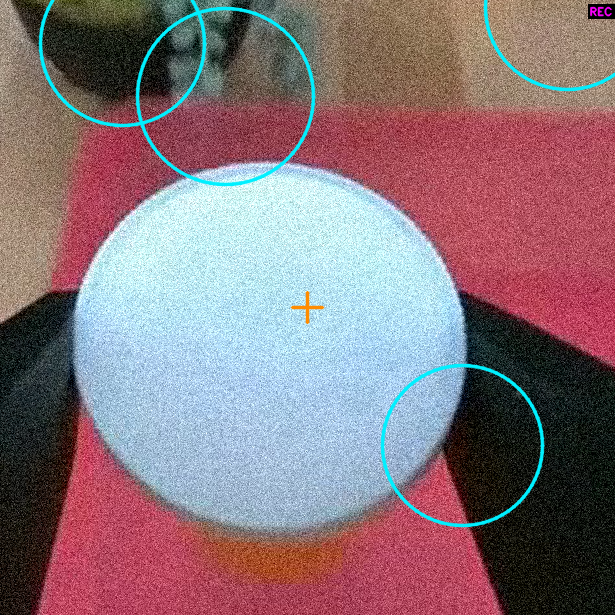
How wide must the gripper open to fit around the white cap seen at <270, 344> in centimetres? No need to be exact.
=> 5
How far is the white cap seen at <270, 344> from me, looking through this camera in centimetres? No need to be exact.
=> 10
